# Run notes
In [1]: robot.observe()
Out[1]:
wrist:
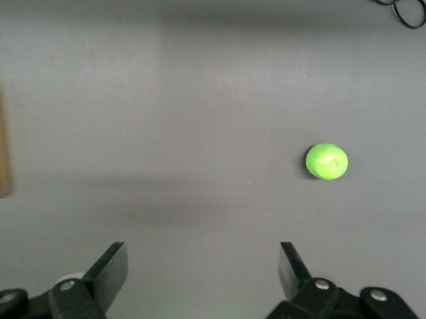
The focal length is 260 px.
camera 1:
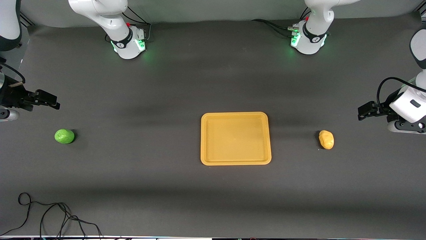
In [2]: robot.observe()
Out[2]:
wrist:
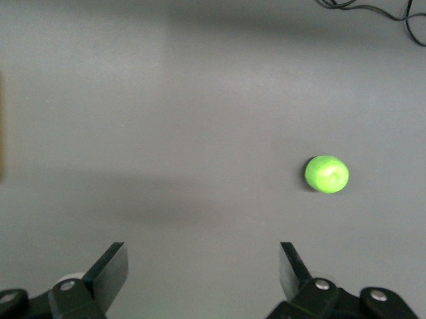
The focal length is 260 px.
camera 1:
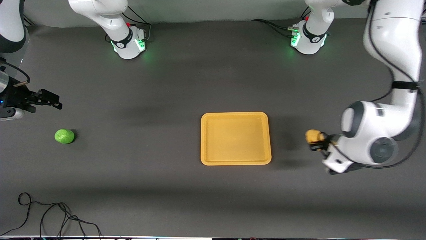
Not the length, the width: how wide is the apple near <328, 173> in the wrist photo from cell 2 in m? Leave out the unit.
0.082
